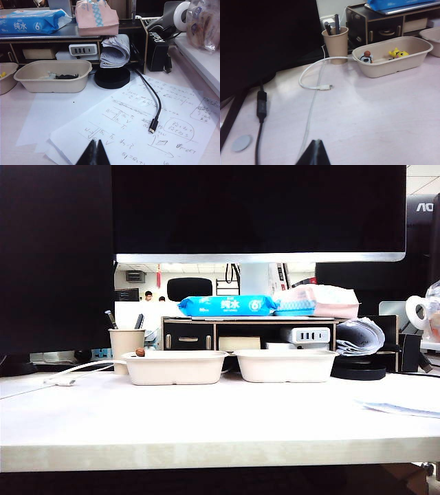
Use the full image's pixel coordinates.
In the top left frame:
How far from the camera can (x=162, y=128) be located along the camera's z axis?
11.39 inches

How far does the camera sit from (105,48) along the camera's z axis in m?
0.44

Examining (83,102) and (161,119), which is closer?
(161,119)

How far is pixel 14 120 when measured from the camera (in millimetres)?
324

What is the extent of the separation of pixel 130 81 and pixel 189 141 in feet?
0.70

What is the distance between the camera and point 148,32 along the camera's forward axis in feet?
1.85

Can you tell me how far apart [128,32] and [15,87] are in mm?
369

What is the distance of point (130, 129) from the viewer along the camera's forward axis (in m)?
0.29

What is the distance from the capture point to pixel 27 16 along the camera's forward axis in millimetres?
424

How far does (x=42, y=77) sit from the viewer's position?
18.22 inches

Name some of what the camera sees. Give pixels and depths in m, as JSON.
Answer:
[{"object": "tiny whitish doll", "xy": [50, 76], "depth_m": 0.458}]

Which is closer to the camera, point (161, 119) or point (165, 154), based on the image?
point (165, 154)

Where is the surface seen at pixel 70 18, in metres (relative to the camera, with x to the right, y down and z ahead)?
(-0.137, -0.208, 0.514)

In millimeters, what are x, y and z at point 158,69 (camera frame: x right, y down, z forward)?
(141, -38, 471)

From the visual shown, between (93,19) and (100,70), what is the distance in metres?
0.14

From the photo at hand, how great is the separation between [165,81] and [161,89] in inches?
1.72

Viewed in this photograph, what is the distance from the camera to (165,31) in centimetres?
58.8

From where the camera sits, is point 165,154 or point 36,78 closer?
point 165,154
